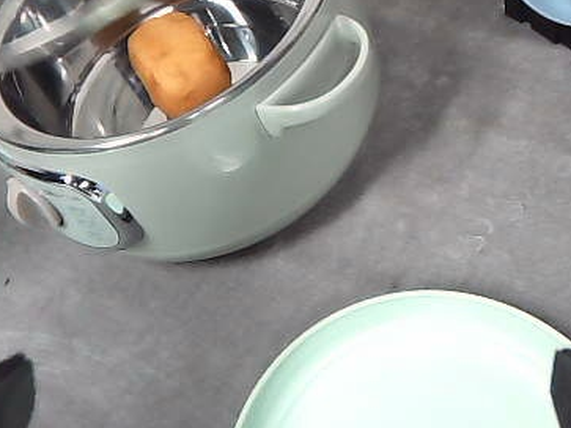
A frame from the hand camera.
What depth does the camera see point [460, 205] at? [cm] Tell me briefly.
I'd estimate 43.5 cm.

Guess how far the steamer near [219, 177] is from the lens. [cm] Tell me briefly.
38.3 cm from the camera.

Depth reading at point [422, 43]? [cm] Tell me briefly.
Looks like 51.8 cm.

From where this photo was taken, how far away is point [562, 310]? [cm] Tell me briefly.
Close to 38.2 cm.

